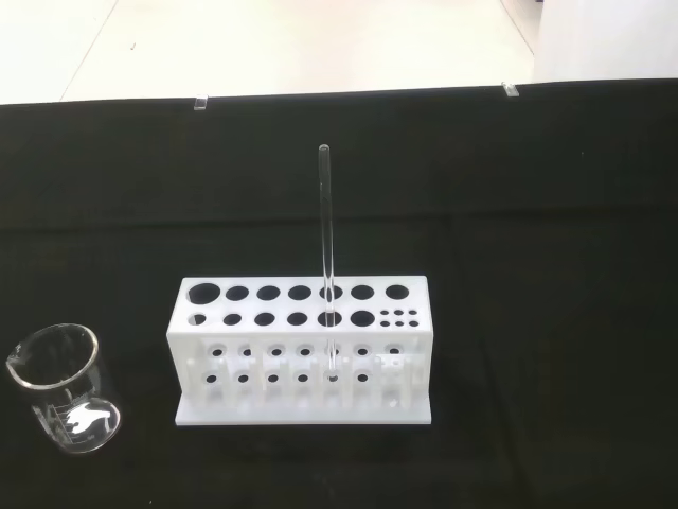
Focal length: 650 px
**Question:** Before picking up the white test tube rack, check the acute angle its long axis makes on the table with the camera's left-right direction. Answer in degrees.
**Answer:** 1

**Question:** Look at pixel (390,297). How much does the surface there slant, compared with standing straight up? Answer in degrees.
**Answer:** 89

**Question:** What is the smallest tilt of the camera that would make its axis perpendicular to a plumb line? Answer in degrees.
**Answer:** 41

